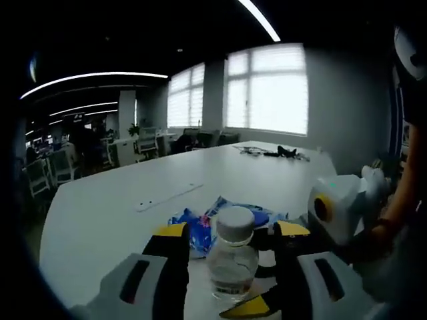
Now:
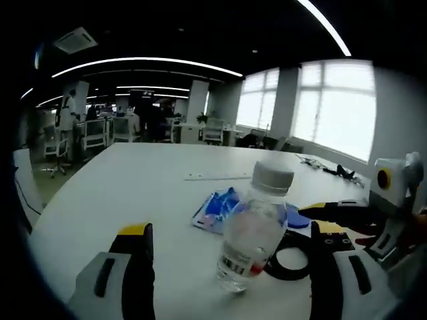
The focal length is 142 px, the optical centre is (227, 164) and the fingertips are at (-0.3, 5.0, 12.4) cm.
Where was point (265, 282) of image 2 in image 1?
[255, 283]
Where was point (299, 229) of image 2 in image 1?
[262, 226]
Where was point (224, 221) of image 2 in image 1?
[195, 248]
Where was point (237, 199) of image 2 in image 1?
[195, 217]
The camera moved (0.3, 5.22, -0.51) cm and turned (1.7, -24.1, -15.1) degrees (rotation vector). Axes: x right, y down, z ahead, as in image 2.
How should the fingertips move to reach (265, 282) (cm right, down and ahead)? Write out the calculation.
In image 1: (255, 283)
Lens distortion: too large to triangulate
Estimated depth: about 15.2 cm
Right of the camera: about 5.7 cm
Down from the camera: about 17.7 cm
From the fingertips = (right, down, depth) - fingertips = (5.7, 17.7, 15.2) - (-0.3, 5.0, 12.4) = (6.0, 12.7, 2.8) cm
Would closing now pinch that exact spot? no
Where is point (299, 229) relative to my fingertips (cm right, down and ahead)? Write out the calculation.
In image 1: (262, 226)
Lens distortion: too large to triangulate
Estimated depth: about 27.1 cm
Right of the camera: about 16.5 cm
Down from the camera: about 14.9 cm
From the fingertips = (right, down, depth) - fingertips = (16.5, 14.9, 27.1) - (-0.3, 5.0, 12.4) = (16.8, 9.9, 14.7) cm
Would closing now pinch that exact spot? no
